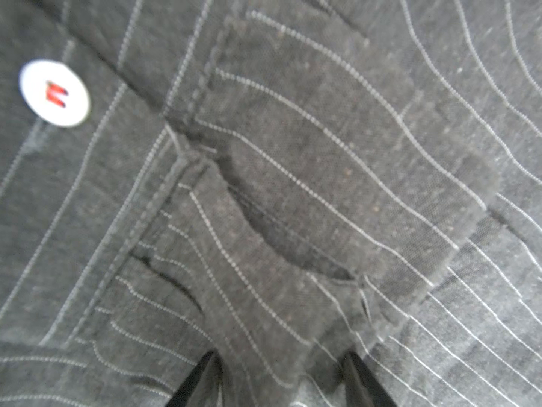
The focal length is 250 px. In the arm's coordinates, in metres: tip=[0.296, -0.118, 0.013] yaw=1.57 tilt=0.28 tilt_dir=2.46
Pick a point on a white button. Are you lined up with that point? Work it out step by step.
White button: at (55, 93)
Spot straight below the gripper: (272, 343)
Gap right in the image ≈ -0.058 m
Gap up in the image ≈ 0.087 m
Image right, in the arm's axes = (cos(yaw), sin(yaw)) = (cos(1.57), sin(1.57)) = (0.001, 1.000)
Image up, in the arm's axes = (-sin(yaw), cos(yaw)) = (-1.000, 0.001)
Move = gap right × image right + gap up × image up = -0.058 × (0.001, 1.000) + 0.087 × (-1.000, 0.001) = (-0.087, -0.058) m
Target = tip + move = (0.296, -0.118) + (-0.087, -0.058) = (0.209, -0.176) m
Length of the move = √((-0.087)² + (-0.058)²) = 0.105 m
Lined up (within 0.02 m)? 0.105 ≥ 0.02, so no
